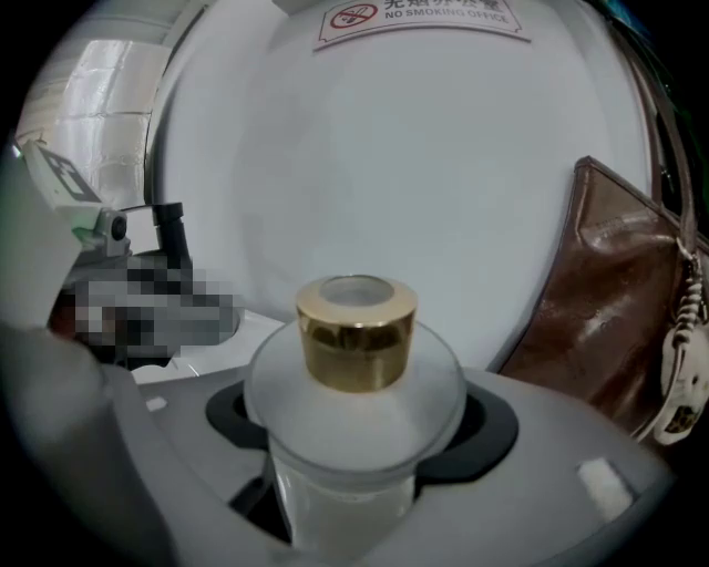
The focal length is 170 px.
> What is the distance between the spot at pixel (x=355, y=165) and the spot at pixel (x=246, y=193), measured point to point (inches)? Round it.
Roughly 6 in
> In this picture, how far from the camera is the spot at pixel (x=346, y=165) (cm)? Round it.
Roughly 14 cm
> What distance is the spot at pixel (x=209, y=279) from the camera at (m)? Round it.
Roughly 0.29 m
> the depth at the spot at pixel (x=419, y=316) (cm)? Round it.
Roughly 16 cm
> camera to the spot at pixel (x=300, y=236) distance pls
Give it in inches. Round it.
Roughly 7 in
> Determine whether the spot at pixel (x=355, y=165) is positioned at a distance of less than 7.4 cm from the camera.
No
